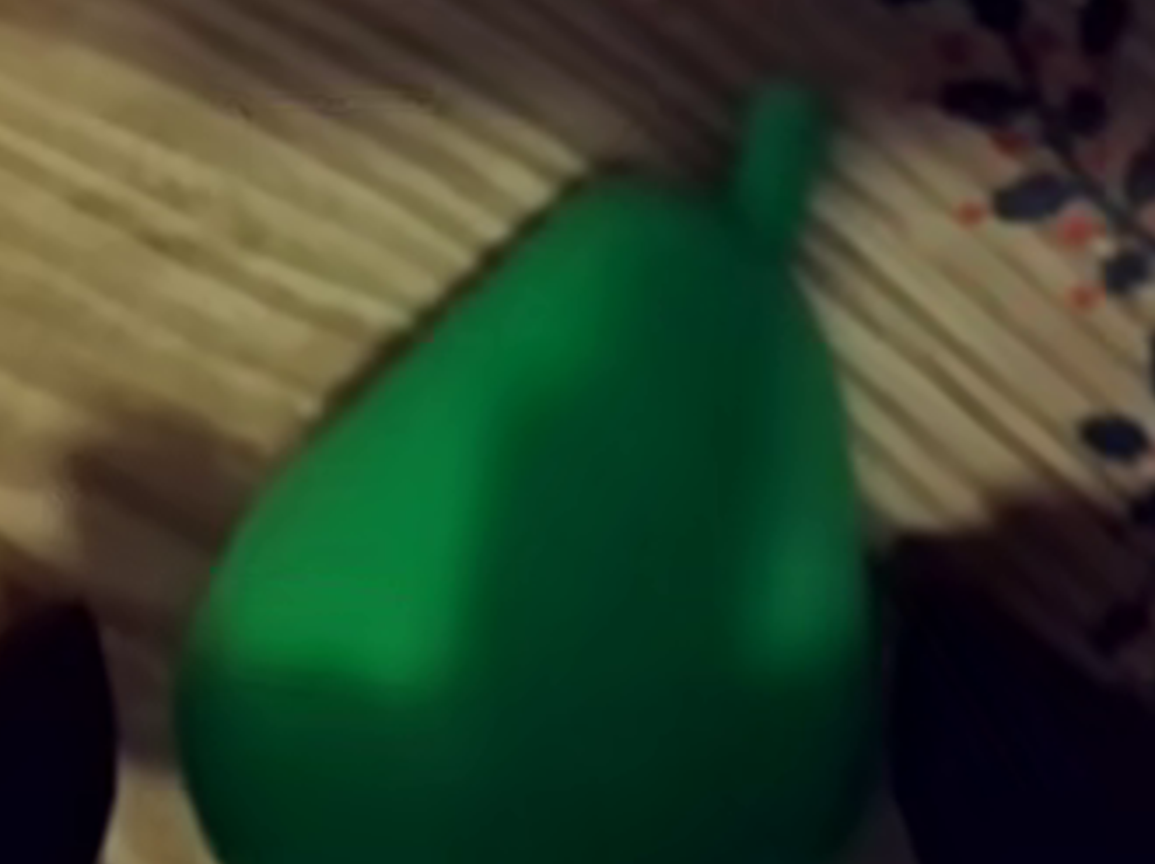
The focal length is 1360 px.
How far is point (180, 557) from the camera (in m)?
0.179
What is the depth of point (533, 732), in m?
0.112
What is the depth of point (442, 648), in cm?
11.3
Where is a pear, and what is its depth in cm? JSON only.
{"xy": [544, 547], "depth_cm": 11.4}
